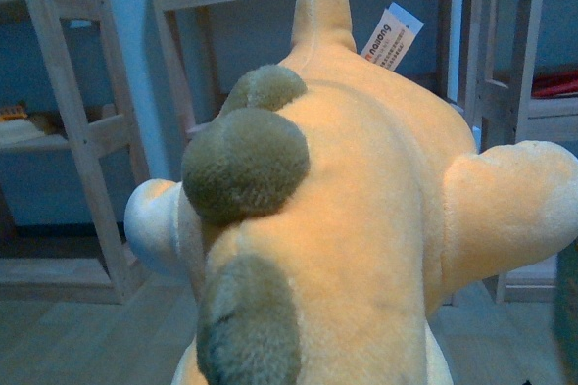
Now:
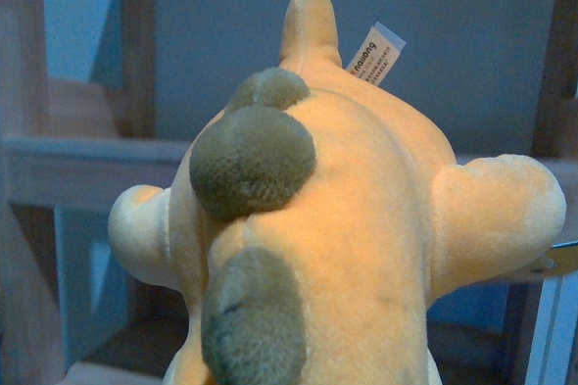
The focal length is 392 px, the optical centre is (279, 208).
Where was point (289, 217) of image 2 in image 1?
moved
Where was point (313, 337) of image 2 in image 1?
moved
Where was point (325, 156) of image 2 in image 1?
moved
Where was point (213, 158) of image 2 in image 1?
moved
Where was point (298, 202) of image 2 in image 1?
moved
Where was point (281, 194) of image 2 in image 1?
moved
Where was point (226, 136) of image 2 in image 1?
moved
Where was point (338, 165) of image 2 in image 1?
moved
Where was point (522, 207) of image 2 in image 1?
moved
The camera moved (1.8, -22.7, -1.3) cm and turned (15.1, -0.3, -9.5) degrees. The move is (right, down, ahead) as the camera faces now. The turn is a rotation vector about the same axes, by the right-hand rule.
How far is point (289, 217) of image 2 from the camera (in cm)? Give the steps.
Match in image 1: it moved, so can't triangulate
Depth ≈ 7.3 cm
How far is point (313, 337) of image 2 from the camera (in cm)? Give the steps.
Match in image 1: it moved, so can't triangulate
Depth ≈ 6.7 cm
